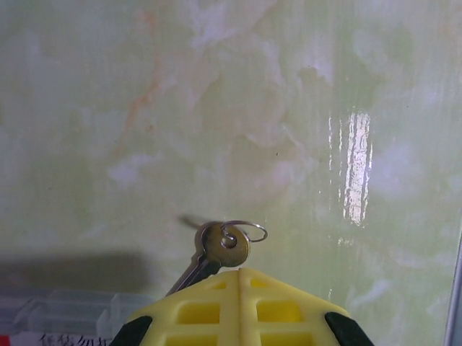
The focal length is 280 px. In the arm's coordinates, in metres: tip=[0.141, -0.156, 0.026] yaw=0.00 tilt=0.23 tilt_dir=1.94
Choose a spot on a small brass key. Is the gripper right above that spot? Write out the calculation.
Small brass key: at (229, 247)
Spot straight below the gripper: (241, 257)
Error right in the image ≈ -0.004 m
Error up in the image ≈ 0.004 m
Image right, in the arm's axes = (cos(yaw), sin(yaw)) = (cos(0.00), sin(0.00)) = (1.000, 0.000)
Image up, in the arm's axes = (-sin(yaw), cos(yaw)) = (0.000, 1.000)
Move = error right × image right + error up × image up = -0.004 × (1.000, 0.000) + 0.004 × (0.000, 1.000) = (-0.004, 0.004) m
New position = tip + move = (0.141, -0.156) + (-0.004, 0.004) = (0.137, -0.152) m
Distance to move = √((-0.004)² + 0.004²) = 0.006 m
Lined up (within 0.02 m)? 0.006 < 0.02, so yes
